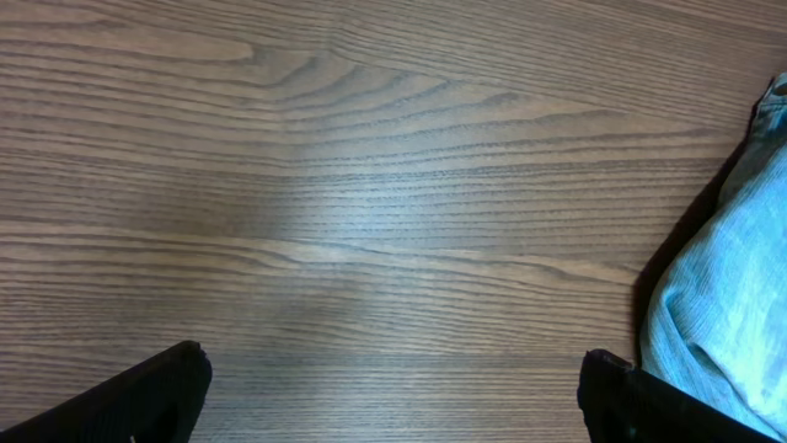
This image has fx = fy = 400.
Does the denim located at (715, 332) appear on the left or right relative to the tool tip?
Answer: Right
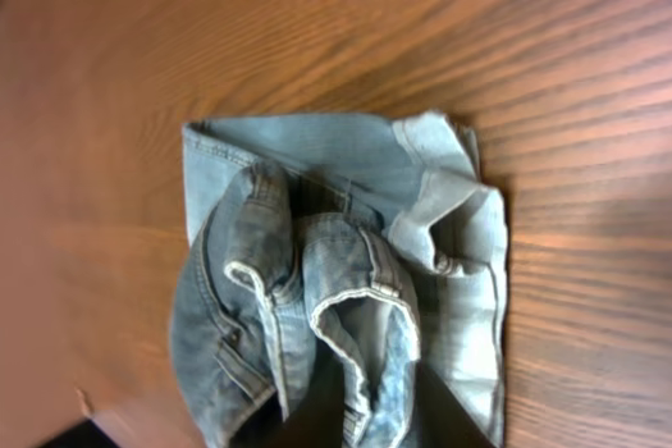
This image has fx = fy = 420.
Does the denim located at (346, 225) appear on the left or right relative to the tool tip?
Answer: Left
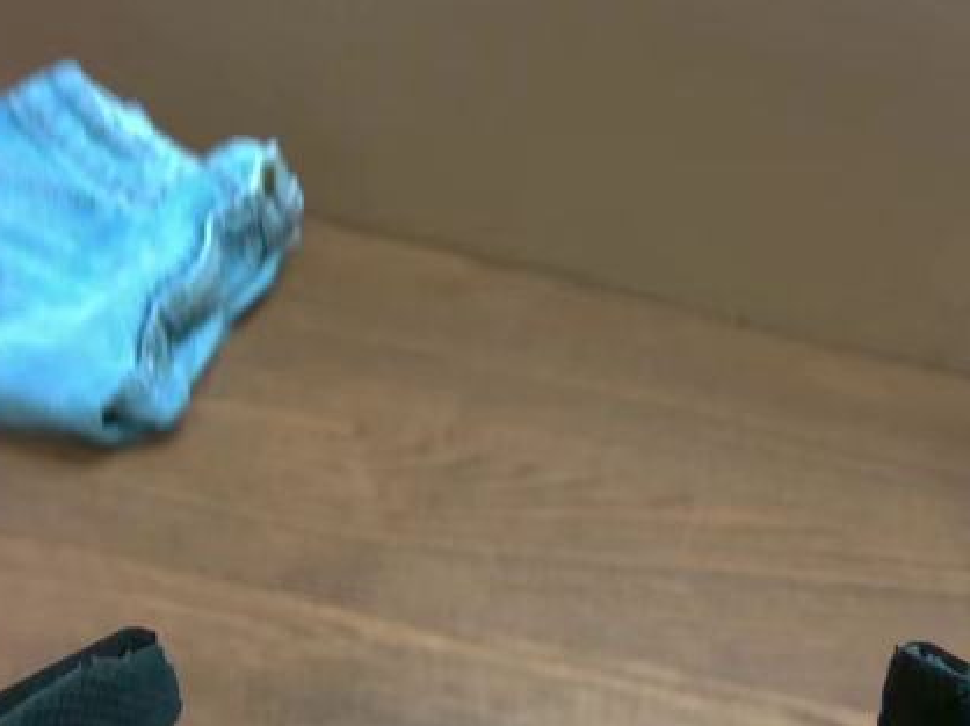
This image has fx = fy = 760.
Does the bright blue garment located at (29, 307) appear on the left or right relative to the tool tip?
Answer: Left
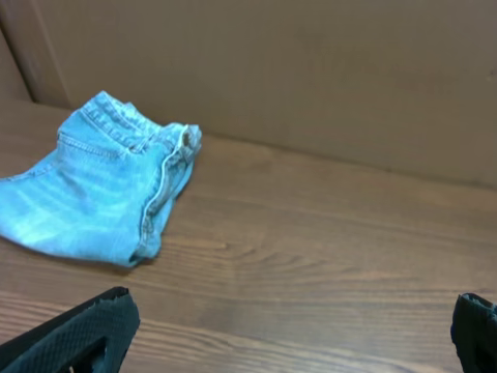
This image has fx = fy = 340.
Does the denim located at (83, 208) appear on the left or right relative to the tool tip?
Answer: Left
